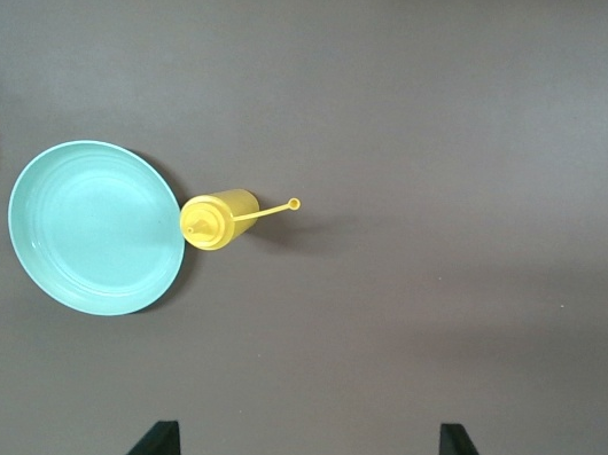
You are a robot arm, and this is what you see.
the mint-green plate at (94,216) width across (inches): 7.9
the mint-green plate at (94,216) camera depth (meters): 0.515
